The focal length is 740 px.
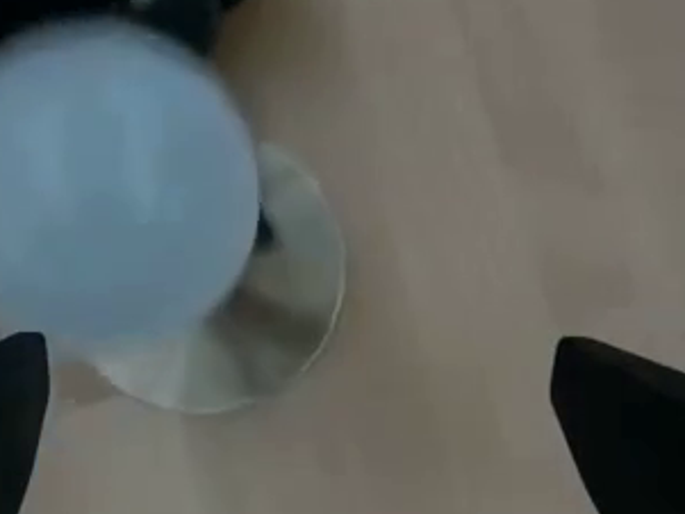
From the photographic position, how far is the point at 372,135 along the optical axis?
280mm

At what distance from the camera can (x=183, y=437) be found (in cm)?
26.3

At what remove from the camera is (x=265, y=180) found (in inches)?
10.79

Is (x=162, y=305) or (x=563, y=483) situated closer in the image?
(x=162, y=305)

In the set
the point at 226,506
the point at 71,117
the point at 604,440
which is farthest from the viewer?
the point at 226,506

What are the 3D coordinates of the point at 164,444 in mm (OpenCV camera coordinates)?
(-65, 68, 263)

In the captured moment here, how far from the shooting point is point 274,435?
26.4 centimetres

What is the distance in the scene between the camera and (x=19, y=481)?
9.1 centimetres

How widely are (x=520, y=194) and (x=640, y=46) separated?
7.0 centimetres

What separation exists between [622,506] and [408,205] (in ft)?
0.613

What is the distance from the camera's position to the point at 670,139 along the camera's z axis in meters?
0.281

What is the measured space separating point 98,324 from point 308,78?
6.63 inches

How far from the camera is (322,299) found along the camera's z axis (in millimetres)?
268

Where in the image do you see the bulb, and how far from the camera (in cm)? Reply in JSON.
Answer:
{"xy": [92, 164], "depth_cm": 12.7}

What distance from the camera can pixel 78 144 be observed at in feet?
0.415

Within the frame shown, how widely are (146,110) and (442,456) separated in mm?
177

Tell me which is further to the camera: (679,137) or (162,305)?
(679,137)

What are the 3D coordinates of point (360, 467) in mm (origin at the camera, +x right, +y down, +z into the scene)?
(5, 73, 263)
